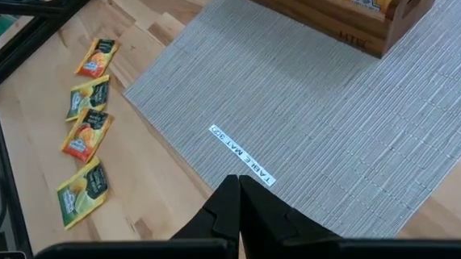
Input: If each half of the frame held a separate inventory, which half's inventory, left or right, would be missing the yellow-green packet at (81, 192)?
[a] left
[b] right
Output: [b]
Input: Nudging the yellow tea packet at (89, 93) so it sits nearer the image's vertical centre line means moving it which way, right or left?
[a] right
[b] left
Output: [a]
